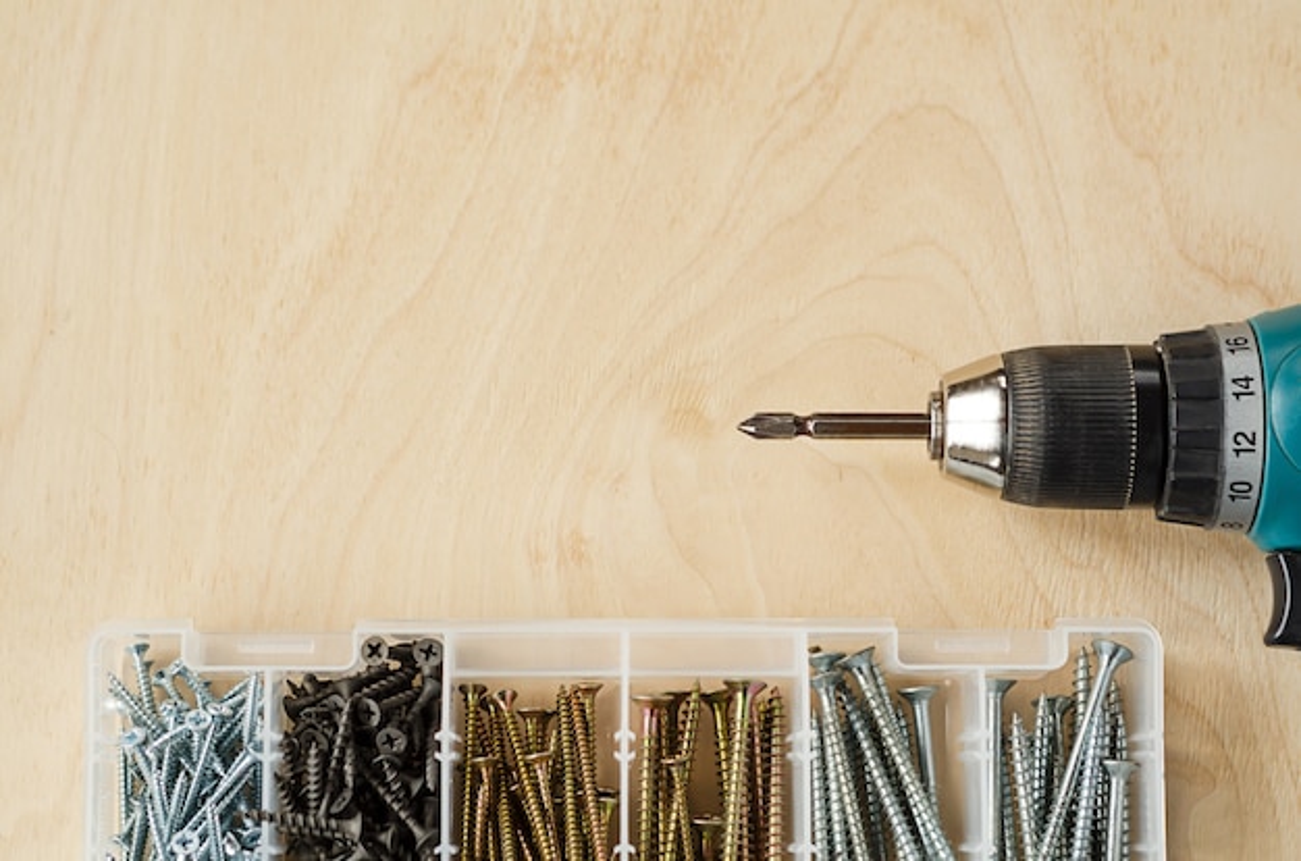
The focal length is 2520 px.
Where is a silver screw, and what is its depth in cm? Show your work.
Location: (819, 789)
Endpoints: (815, 712), (824, 855)
Size in pixels = √((824 − 815)² + (855 − 712)²) = 143 px
Actual size ≈ 3.9 cm
Distance from the camera = focal length × actual size / size in pixels = 2520 × 3.9 / 143 = 68.7 cm
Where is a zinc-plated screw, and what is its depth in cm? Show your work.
Location: (923, 735)
Endpoints: (917, 687), (936, 807)
Size in pixels = √((936 − 917)² + (807 − 687)²) = 121 px
Actual size ≈ 3.3 cm
Distance from the camera = focal length × actual size / size in pixels = 2520 × 3.3 / 121 = 68.7 cm
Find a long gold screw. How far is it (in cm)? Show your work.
Location: (720, 735)
Endpoints: (718, 691), (722, 797)
Size in pixels = √((722 − 718)² + (797 − 691)²) = 106 px
Actual size ≈ 2.9 cm
Distance from the camera = focal length × actual size / size in pixels = 2520 × 2.9 / 106 = 68.9 cm
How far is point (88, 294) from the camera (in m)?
0.725
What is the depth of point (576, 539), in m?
0.713
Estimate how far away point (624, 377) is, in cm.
71.7
